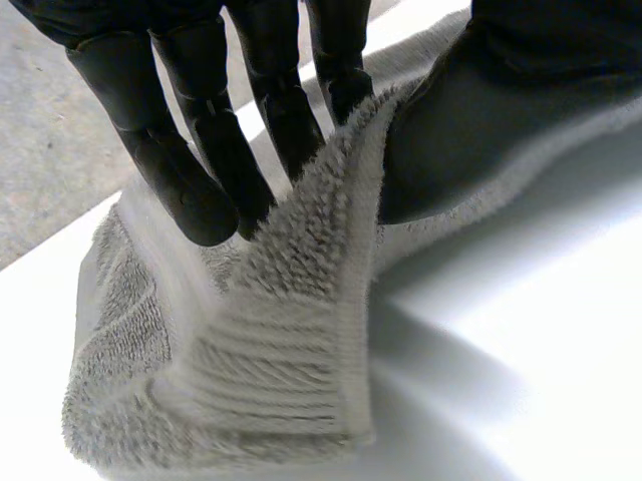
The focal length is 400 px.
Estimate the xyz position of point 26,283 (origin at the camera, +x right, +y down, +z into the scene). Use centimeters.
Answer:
(-36.0, 4.8, 47.5)

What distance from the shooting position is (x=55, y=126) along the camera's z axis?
53.6cm

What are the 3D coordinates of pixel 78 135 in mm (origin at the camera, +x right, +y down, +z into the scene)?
(-345, -154, 554)

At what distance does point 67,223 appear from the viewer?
1.873 ft

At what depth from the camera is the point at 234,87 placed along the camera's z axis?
0.66 m

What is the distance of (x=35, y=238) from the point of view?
55.3 centimetres

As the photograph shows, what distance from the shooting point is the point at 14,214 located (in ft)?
1.75

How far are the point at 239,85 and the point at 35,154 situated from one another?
32.0 cm

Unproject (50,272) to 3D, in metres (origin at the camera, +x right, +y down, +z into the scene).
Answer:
(-0.329, 0.034, 0.474)

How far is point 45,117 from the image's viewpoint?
52.7cm

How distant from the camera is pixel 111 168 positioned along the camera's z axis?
1.927ft

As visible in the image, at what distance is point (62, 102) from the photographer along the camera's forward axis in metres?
0.53

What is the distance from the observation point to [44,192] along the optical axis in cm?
54.7
